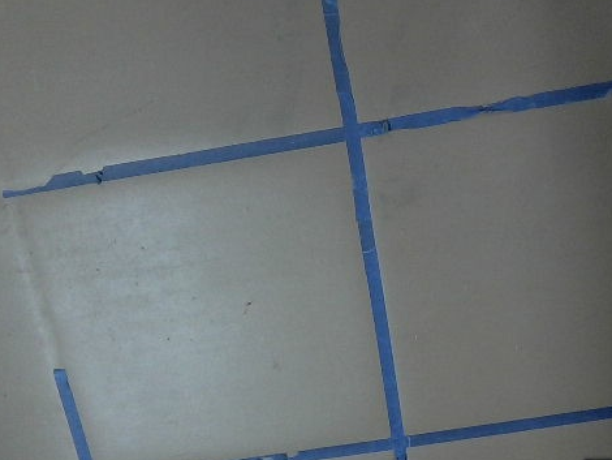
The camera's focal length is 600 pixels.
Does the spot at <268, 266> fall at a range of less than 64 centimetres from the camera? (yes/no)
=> yes
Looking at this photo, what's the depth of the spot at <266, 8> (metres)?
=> Looks like 0.406 metres.
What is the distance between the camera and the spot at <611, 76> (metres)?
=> I'd say 0.396 metres.
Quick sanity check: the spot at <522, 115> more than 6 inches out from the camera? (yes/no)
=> yes
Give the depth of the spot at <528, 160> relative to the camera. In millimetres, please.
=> The depth is 411 millimetres.
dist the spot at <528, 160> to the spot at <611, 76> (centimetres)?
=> Around 7.7 centimetres, point to point.
